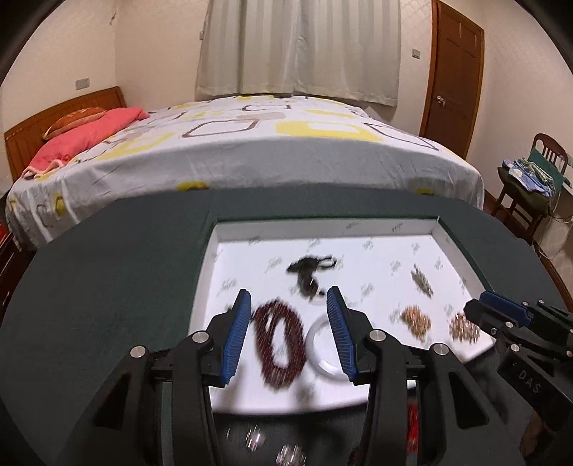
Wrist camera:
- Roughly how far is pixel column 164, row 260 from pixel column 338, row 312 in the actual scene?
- 25.2cm
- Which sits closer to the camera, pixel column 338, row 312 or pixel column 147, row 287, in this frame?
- pixel column 338, row 312
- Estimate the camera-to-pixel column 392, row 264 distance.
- 25.6cm
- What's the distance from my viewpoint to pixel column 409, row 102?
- 152.2cm
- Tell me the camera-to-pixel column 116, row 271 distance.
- 23.8cm
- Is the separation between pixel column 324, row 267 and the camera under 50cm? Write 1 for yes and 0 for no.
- 1
